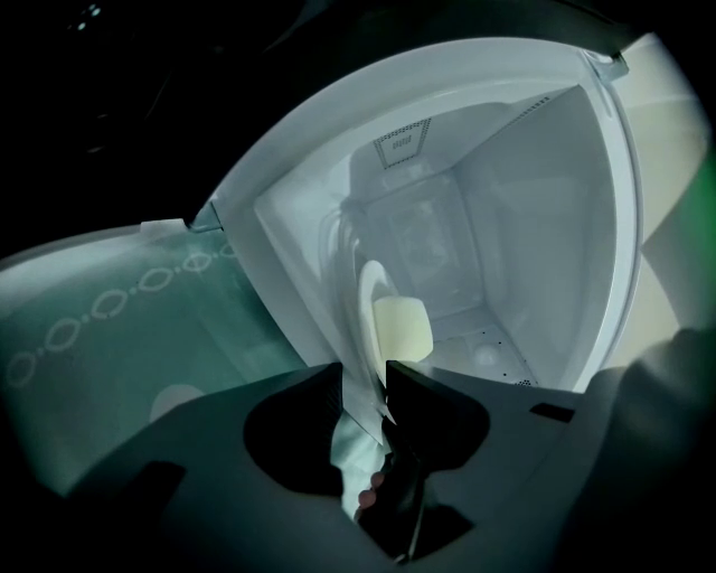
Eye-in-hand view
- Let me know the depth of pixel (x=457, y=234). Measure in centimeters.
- approximately 28.1 cm
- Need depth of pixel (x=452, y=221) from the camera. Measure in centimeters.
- approximately 27.4 cm
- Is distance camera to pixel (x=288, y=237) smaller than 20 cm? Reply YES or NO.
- YES
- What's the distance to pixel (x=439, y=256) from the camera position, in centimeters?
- approximately 30.8 cm
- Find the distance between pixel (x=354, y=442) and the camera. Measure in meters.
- approximately 0.144 m
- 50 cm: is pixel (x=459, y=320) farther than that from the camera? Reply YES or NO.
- NO
